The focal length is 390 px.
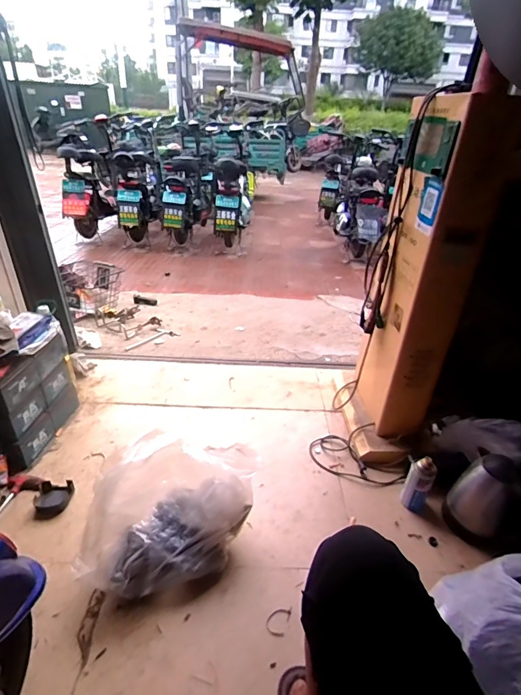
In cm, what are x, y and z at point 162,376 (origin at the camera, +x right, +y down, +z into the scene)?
(-38.8, 11.4, 152.3)

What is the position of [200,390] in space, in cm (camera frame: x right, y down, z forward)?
(-22.9, 16.4, 146.7)

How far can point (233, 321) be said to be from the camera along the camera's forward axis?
2.175 metres

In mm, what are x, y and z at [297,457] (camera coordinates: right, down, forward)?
(118, 348, 1222)

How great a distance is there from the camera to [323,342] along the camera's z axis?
185.2 cm

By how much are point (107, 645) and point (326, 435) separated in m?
0.806

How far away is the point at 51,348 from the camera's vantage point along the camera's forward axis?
1208 mm

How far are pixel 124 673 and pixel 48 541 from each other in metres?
0.364

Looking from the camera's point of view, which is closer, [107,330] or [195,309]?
[107,330]

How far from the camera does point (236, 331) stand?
1974 mm

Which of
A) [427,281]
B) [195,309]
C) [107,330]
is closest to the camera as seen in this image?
[427,281]

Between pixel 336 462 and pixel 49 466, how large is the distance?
2.816 feet

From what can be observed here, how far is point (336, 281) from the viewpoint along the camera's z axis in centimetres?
287.4

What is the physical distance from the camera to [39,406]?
1.176 m

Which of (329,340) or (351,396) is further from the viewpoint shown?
(329,340)

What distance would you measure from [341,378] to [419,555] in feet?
2.235

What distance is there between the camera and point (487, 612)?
61.5 centimetres

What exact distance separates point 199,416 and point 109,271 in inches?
46.75

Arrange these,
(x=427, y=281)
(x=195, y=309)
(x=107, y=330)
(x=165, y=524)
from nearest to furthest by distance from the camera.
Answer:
(x=165, y=524) < (x=427, y=281) < (x=107, y=330) < (x=195, y=309)

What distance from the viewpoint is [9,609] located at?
1.862 feet

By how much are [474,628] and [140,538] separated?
2.084 ft

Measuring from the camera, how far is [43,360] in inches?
46.51

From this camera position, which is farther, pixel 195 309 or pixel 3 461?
pixel 195 309
